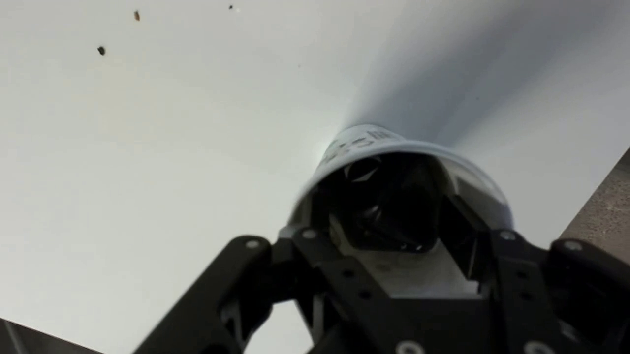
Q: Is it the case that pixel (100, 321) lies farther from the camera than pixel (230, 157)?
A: yes
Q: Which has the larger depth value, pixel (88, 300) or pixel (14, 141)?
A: pixel (88, 300)
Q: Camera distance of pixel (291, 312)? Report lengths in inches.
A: 11.3 inches
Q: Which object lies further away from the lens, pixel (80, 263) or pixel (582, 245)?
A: pixel (80, 263)
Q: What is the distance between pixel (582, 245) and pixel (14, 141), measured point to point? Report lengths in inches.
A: 12.6 inches
